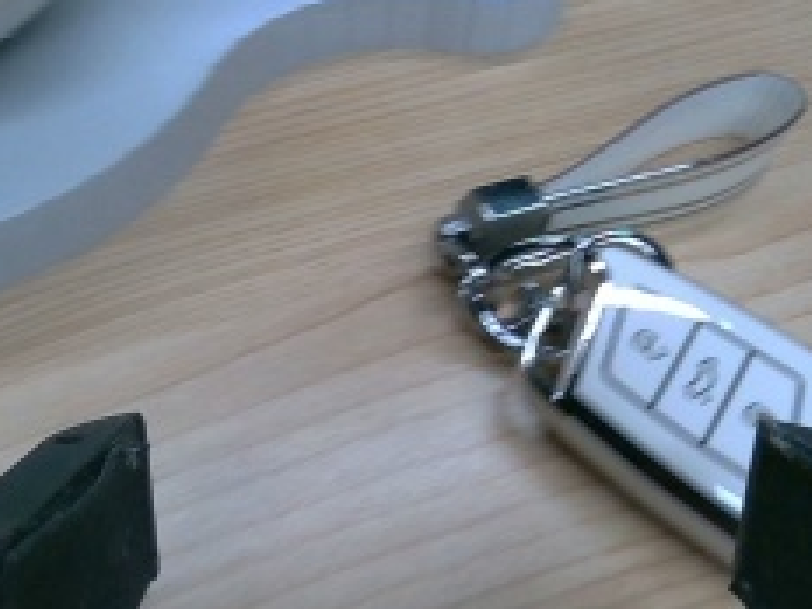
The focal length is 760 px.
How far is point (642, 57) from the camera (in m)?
0.200
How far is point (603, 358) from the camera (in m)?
0.132
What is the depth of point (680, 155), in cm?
18.2
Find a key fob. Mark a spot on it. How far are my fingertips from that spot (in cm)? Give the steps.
Where the fingertips would meet: pixel (439, 467), depth: about 11.4 cm
Key fob: pixel (659, 369), depth: about 13.0 cm
Forward = object depth - fingertip depth = 13.0 - 11.4 = 1.6 cm
Right of the fingertips: about 3.9 cm
Down from the fingertips: about -1.6 cm
Distance = sqrt(forward^2 + right^2 + down^2) = sqrt(1.6^2 + 3.9^2 + (-1.6)^2) = 4.5 cm
